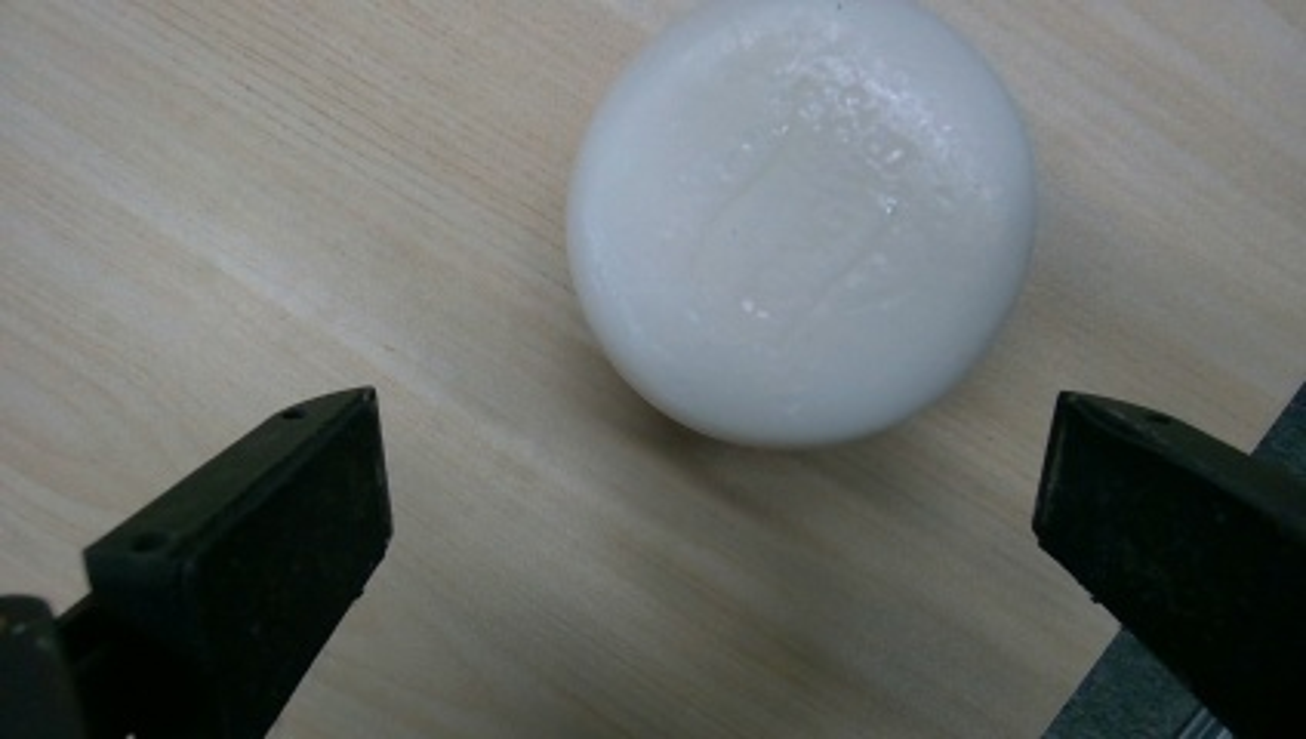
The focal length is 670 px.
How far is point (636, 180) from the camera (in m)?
0.09
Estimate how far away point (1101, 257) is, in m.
0.12
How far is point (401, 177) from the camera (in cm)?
13.3
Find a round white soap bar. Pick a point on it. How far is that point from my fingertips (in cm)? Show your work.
Where the fingertips would meet: pixel (704, 420), depth ≈ 11.2 cm
Round white soap bar: pixel (799, 220), depth ≈ 8.7 cm
Forward = object depth - fingertip depth = 8.7 - 11.2 = -2.5 cm
Right of the fingertips ≈ 1.0 cm
Down from the fingertips ≈ -2.8 cm
Straight-line distance = √(forward² + right² + down²) = √((-2.5)² + 1.0² + (-2.8)²) = 3.9 cm
